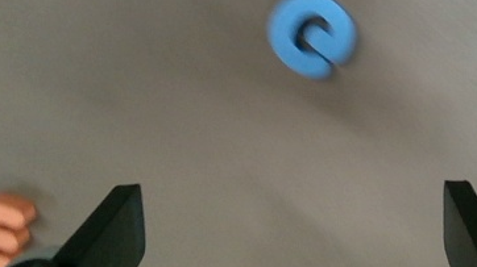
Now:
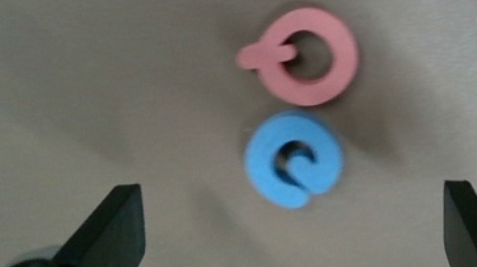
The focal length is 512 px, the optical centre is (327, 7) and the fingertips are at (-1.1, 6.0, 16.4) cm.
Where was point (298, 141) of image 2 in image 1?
[313, 18]
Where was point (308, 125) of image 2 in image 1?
[320, 0]
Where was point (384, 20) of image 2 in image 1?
out of view
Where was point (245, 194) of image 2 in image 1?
[274, 70]
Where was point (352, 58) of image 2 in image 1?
out of view
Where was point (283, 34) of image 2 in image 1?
out of view
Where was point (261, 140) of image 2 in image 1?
[279, 17]
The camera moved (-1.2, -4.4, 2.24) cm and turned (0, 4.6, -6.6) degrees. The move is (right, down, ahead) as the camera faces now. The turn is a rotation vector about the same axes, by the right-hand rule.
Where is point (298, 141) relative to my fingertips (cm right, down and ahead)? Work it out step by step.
Same point in image 1: (313, 18)
Lens distortion: small
Corrected for the turn = (313, 18) rotated by (0, -4.6, 6.6) degrees = (271, 14)
Parallax in y = 14 - 141 = -127 px
Pixels from centre = 14 - 7 = 7 px
Depth = (focal length * move down - pixels from centre * move ahead) / parallax = (512 * (-4.4) - 7 * 2.24) / (-127) = (-2252.8 - 15.68) / (-127) = -2268.48 / (-127) = 17.9 cm
Right of the camera = (x - centre x) * depth / focal length = (298 - 327) * 17.9 / 512 = -1.0 cm
Down from the camera = (y - centre y) * depth / focal length = (141 - 7) * 17.9 / 512 = 4.7 cm
Offset = (right, down, depth) - fingertips = (-1.0, 4.7, 17.9) - (-1.1, 6.0, 16.4) = (0.1, -1.3, 1.5) cm
Between the fingers? no
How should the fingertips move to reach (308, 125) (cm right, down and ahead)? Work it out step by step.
Same point in image 1: (320, 0)
Lens distortion: small
Corrected for the turn = (320, 0) rotated by (0, -4.6, 6.6) degrees = (280, -3)
Parallax in y = -3 - 125 = -128 px
Pixels from centre = -3 - 7 = -10 px
Depth = (focal length * move down - pixels from centre * move ahead) / parallax = (512 * (-4.4) - (-10) * 2.24) / (-128) = (-2252.8 - (-22.4)) / (-128) = -2230.4 / (-128) = 17.4 cm
Right of the camera = (x - centre x) * depth / focal length = (308 - 327) * 17.4 / 512 = -0.6 cm
Down from the camera = (y - centre y) * depth / focal length = (125 - 7) * 17.4 / 512 = 4.0 cm
Offset = (right, down, depth) - fingertips = (-0.6, 4.0, 17.4) - (-1.1, 6.0, 16.4) = (0.5, -2.0, 1.0) cm
Between the fingers? maybe
